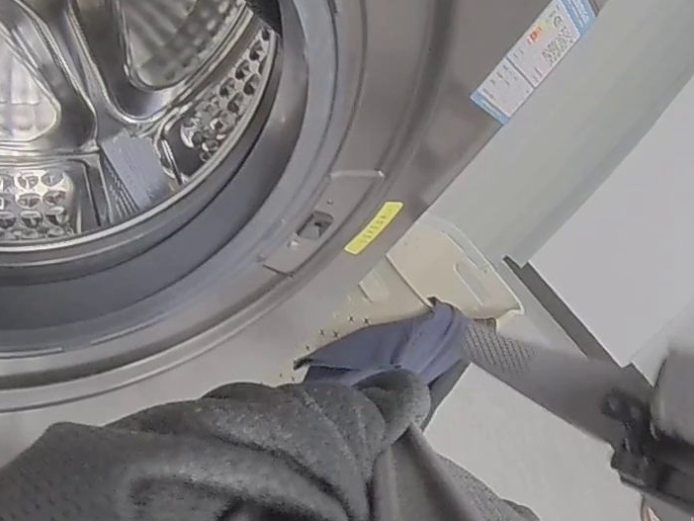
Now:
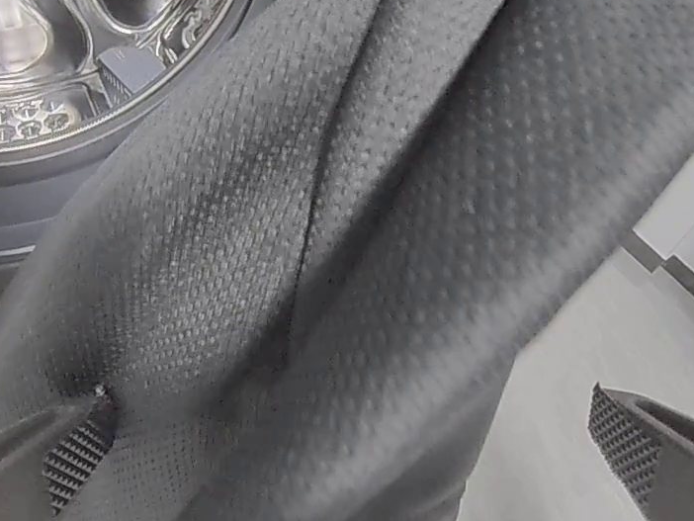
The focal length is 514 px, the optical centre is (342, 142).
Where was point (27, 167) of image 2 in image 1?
[26, 266]
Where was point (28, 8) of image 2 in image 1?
[41, 87]
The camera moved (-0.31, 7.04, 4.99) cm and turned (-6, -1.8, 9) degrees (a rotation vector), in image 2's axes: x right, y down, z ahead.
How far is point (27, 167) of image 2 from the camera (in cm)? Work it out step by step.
Same point in image 1: (26, 266)
Lens distortion: too large to triangulate
Depth ~ 29.1 cm
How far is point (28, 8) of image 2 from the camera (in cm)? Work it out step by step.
Same point in image 1: (41, 87)
Lens distortion: too large to triangulate
Depth ~ 45.0 cm
